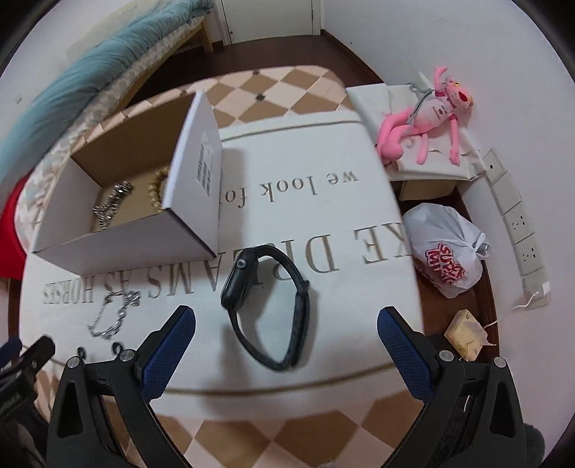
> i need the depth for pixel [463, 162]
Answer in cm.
about 47.0 cm
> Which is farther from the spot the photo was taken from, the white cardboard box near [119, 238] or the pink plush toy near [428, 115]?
the pink plush toy
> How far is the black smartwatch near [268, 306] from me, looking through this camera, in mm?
about 144 mm
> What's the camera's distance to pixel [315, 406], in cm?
about 11.6 cm
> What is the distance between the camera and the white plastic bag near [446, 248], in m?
about 0.428 m
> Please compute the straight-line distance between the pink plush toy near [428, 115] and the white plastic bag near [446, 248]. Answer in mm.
about 396 mm
